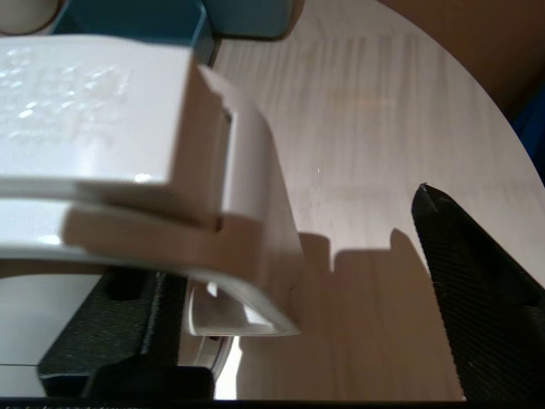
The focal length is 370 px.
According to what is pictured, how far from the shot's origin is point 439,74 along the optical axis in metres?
0.27

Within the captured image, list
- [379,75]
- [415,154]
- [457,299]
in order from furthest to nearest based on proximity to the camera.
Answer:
[379,75] → [415,154] → [457,299]

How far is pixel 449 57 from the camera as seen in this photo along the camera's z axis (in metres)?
0.27

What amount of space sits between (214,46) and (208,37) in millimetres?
21

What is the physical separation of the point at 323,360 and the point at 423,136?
0.16 m

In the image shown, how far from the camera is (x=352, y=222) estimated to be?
0.23 m

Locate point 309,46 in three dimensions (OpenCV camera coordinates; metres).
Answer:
(0.029, -0.125, 0.291)

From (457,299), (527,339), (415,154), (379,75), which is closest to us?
(527,339)

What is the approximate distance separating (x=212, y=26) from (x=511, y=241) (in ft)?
0.85

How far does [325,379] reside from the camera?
0.19 meters

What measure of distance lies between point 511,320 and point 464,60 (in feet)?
1.74

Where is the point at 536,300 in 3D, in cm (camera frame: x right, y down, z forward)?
(5.6, 2.0, 7.6)

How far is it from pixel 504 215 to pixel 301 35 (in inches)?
7.95

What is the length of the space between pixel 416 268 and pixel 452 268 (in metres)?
0.13

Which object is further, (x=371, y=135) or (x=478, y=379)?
(x=371, y=135)

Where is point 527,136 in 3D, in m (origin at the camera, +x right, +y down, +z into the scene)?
(0.345, -0.093, 0.486)

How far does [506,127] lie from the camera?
0.795 feet

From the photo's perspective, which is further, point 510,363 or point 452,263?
point 452,263

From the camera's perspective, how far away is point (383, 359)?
194mm

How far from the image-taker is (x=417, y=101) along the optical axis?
0.849ft

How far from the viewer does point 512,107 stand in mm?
595

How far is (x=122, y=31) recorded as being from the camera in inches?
11.93
